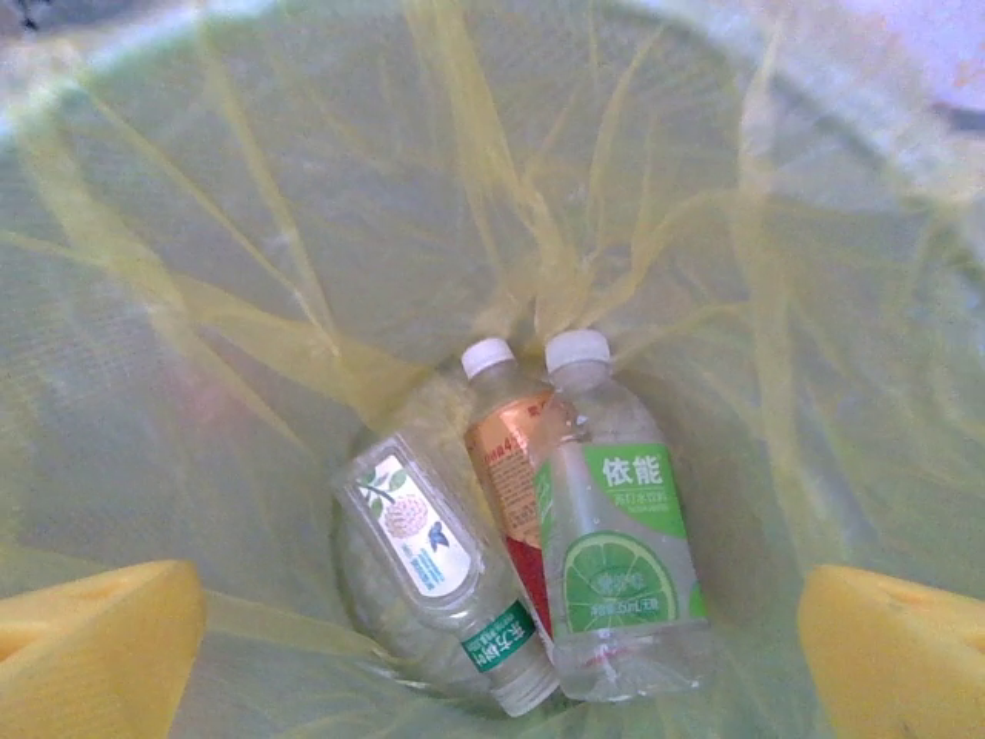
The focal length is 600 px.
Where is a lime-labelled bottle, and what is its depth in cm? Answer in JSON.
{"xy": [624, 591], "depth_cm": 22.9}
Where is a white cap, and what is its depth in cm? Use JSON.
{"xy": [587, 345], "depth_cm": 30.1}
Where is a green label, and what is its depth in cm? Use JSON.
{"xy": [511, 630], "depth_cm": 31.5}
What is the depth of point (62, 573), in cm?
18.9
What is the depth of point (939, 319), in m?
0.107
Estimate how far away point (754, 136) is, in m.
0.116
